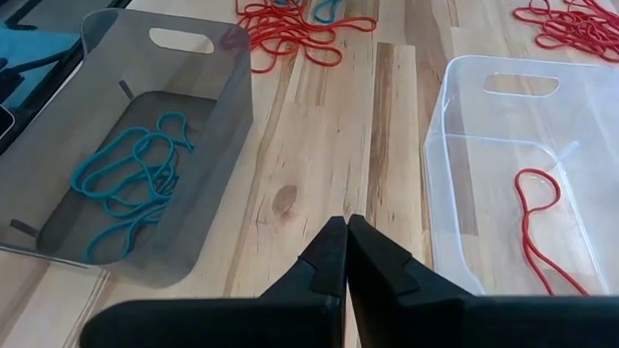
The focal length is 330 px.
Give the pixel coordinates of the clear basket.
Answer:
(523, 143)

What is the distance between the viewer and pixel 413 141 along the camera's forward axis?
29.5cm

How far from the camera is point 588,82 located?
34.1cm

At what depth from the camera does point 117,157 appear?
28.0 cm

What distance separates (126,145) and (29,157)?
0.068m

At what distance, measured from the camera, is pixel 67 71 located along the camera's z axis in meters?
0.342

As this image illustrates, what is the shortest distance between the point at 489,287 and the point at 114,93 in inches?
13.74

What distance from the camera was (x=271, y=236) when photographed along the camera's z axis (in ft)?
0.806

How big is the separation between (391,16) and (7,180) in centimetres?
40.7

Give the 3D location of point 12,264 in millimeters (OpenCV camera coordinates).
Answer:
(-209, 64, 233)

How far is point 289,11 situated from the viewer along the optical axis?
401 millimetres

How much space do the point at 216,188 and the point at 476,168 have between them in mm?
218

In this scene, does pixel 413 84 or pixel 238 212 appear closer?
pixel 238 212

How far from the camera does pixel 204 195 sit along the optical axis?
22.1 cm

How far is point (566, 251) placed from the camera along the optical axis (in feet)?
0.783

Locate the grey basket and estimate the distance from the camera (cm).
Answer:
(142, 104), 31.4 cm

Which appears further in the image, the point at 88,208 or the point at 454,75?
the point at 454,75

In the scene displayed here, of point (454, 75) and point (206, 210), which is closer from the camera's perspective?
point (206, 210)

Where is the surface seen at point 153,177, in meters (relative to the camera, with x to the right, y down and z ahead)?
(-0.126, 0.002, 0.267)
